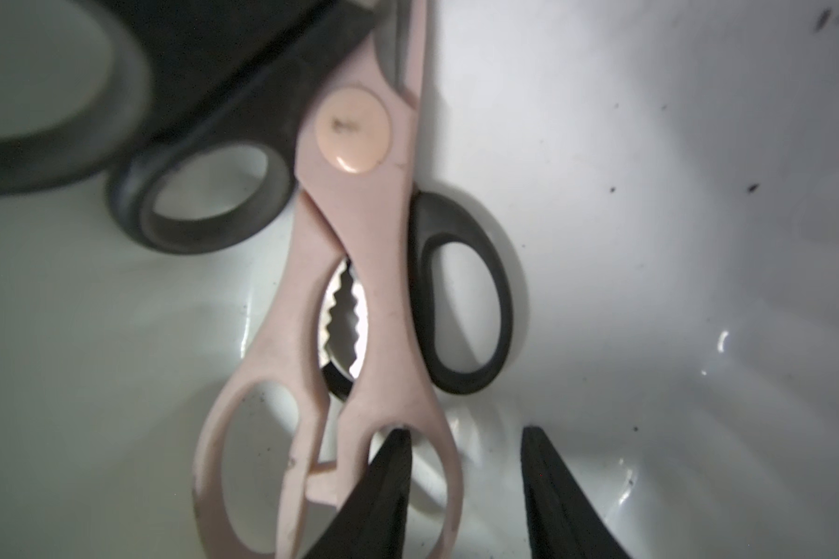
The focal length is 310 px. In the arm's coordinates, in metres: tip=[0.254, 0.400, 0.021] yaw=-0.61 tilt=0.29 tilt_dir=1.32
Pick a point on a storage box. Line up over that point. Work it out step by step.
Storage box: pixel (678, 242)
Spot straight below the gripper: (453, 439)
Gap right in the picture ≈ 0.058 m
Gap up in the picture ≈ 0.060 m
Picture right, in the arm's axes = (cos(yaw), sin(yaw)) = (cos(-0.61), sin(-0.61)) = (0.820, -0.573)
Picture up, in the arm's axes = (-sin(yaw), cos(yaw)) = (0.573, 0.820)
Move = gap right × picture right + gap up × picture up = 0.058 × (0.820, -0.573) + 0.060 × (0.573, 0.820) = (0.082, 0.016) m
Goal = tip + move = (0.254, 0.400) + (0.082, 0.016) = (0.336, 0.416) m
Distance to move = √(0.082² + 0.016²) = 0.084 m
Lined up before moving (within 0.02 m)? 0.084 ≥ 0.02, so no
